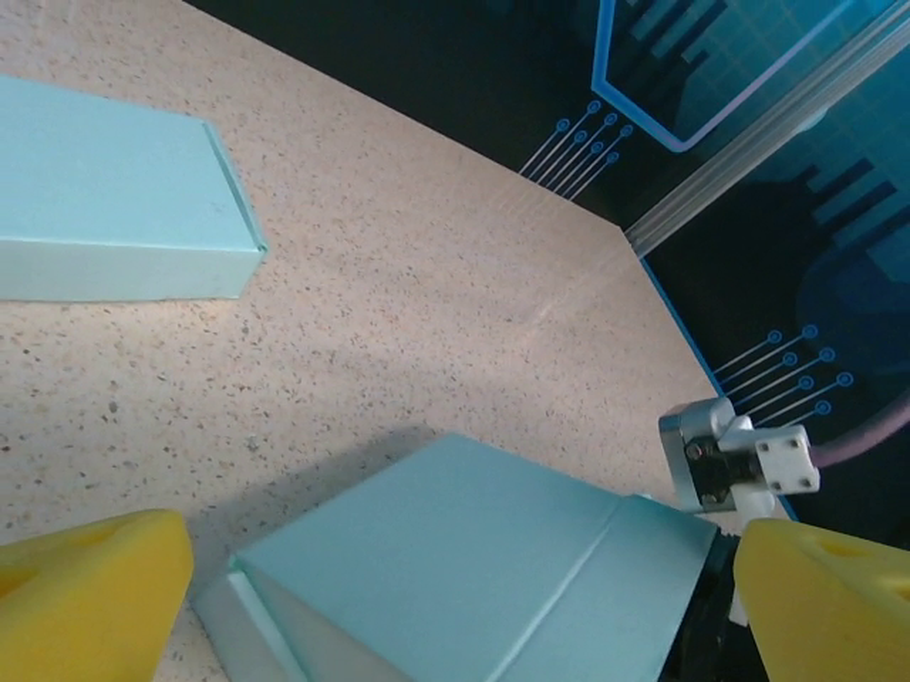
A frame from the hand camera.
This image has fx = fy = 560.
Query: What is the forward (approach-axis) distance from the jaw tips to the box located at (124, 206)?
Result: Looking down the gripper's axis, the fingertips are behind the box located at (124, 206) by 18.9 cm.
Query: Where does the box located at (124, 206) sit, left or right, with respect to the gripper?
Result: The side of the gripper that the box located at (124, 206) is on is the left.
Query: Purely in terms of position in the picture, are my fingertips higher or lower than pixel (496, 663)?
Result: The fingertips are higher in the picture.
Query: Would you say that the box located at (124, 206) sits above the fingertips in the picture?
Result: Yes.
